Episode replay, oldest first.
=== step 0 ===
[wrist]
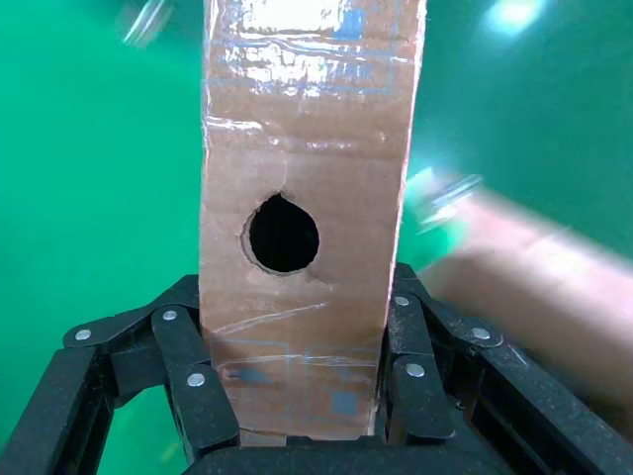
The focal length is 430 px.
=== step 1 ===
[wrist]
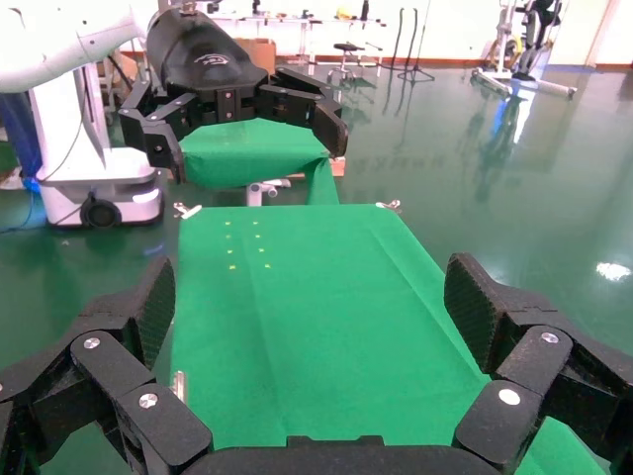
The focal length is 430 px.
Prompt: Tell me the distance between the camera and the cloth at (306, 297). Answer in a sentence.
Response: The distance between the lens and the cloth at (306, 297) is 82.6 cm.

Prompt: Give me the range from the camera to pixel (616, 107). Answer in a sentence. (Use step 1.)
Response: Pixel (616, 107) has a depth from the camera of 383.4 cm.

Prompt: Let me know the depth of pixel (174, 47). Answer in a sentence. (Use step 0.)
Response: The camera's distance to pixel (174, 47) comes out to 55.4 cm.

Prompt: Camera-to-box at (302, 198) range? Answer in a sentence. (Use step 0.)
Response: The depth at the box at (302, 198) is 10.0 cm.

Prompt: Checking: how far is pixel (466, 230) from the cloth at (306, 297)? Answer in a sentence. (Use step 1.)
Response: Measured in 3D, the distance from pixel (466, 230) to the cloth at (306, 297) is 147.5 cm.

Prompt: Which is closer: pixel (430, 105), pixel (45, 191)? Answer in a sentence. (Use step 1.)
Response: Between pixel (430, 105) and pixel (45, 191), the lens is nearest to pixel (45, 191).

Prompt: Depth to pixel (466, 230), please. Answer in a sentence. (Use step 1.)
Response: From where the picture was taken, pixel (466, 230) is about 210.1 cm away.

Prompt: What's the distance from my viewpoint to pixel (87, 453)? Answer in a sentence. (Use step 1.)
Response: The range from the camera to pixel (87, 453) is 96.5 cm.

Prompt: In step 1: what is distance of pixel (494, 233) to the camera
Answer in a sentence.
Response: The depth at pixel (494, 233) is 208.9 cm.

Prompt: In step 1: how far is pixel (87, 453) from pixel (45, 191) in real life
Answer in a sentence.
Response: The 3D distance between pixel (45, 191) and pixel (87, 453) comes to 118.3 cm.

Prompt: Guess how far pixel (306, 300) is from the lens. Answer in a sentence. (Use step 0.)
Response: Seen from the camera, pixel (306, 300) lies at a depth of 10.8 cm.

